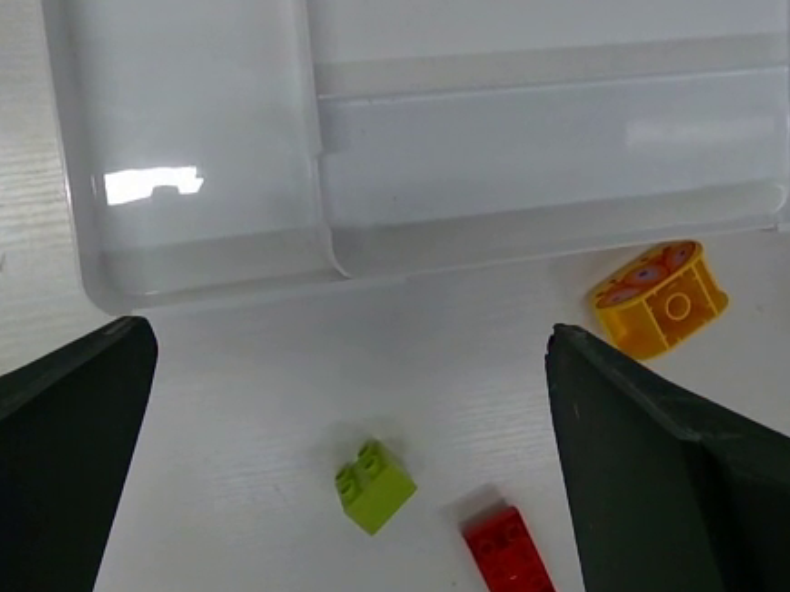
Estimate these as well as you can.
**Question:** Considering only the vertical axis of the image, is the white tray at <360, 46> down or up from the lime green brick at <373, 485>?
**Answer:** up

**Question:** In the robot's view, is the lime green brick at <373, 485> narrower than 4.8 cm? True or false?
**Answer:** true

